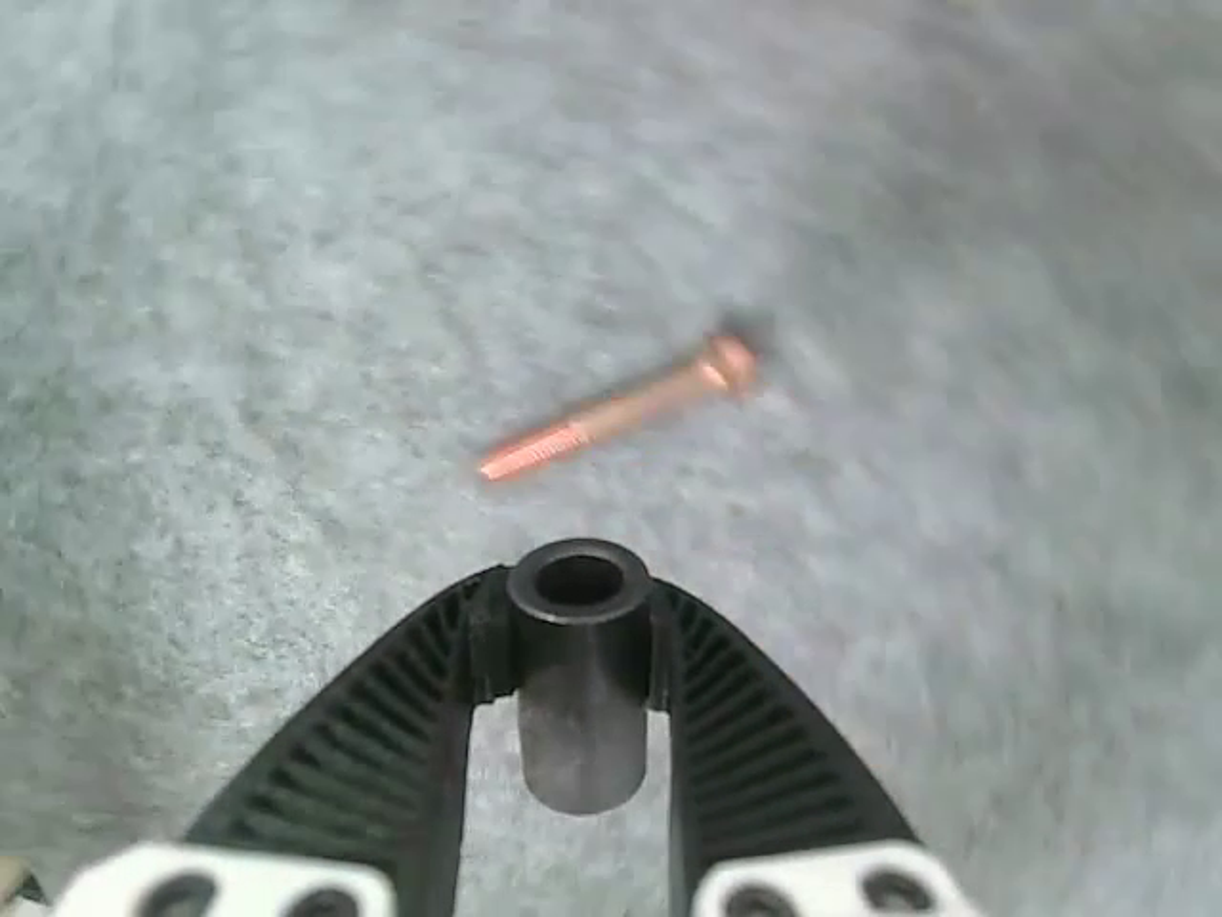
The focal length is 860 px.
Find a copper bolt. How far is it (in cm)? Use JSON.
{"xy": [722, 367], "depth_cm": 20.7}
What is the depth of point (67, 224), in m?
0.211
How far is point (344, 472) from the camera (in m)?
0.230
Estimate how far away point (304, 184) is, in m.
0.208
